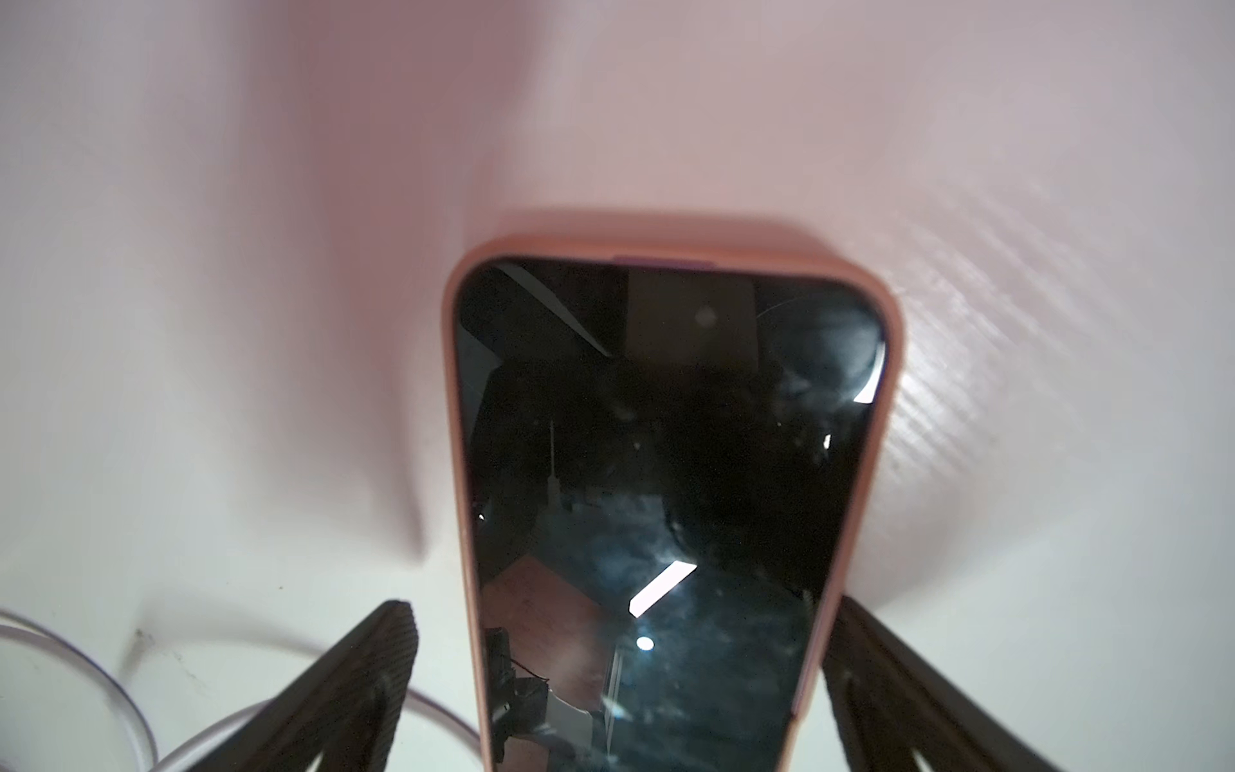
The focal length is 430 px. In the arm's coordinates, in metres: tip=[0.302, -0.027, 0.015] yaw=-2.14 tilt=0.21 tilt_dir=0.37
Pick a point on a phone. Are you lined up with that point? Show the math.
Phone: pixel (671, 390)
Going straight down, the gripper lands at: (613, 628)
Offset right in the picture ≈ 0.010 m
Offset up in the picture ≈ 0.053 m
Picture right, in the arm's axes = (cos(yaw), sin(yaw)) = (cos(-2.14), sin(-2.14)) = (-0.539, -0.842)
Picture up, in the arm's axes = (-sin(yaw), cos(yaw)) = (0.842, -0.539)
Move = offset right × picture right + offset up × picture up = 0.010 × (-0.539, -0.842) + 0.053 × (0.842, -0.539) = (0.039, -0.037) m
Target = tip + move = (0.302, -0.027) + (0.039, -0.037) = (0.341, -0.064) m
Length of the move = √(0.039² + (-0.037)²) = 0.054 m
Lined up (within 0.02 m)? 0.054 ≥ 0.02, so no
